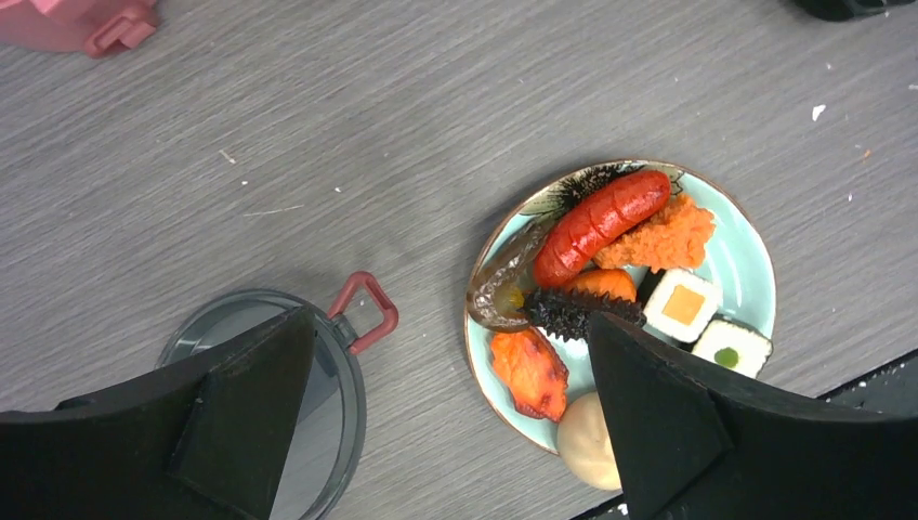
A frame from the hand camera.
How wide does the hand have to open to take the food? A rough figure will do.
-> 3 centimetres
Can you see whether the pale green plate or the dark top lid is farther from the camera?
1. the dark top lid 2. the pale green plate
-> 2.
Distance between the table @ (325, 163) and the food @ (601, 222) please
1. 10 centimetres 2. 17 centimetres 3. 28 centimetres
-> 2.
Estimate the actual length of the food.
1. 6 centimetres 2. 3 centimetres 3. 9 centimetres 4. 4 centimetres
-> 3.
